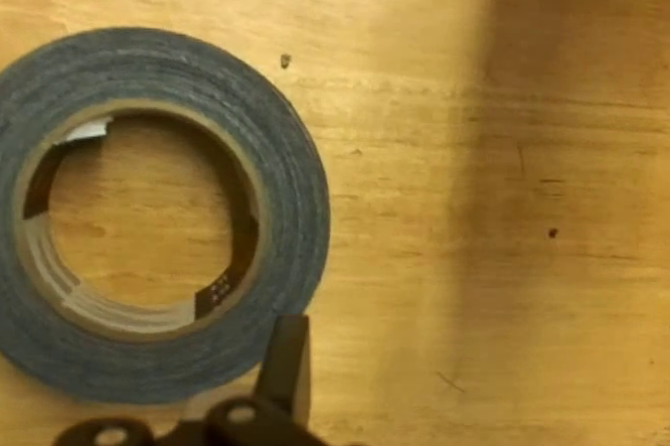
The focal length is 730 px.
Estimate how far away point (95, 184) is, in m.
0.285
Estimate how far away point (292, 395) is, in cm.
12.7
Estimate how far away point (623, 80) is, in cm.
33.6
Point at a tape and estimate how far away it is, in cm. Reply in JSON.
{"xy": [110, 350], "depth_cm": 24.9}
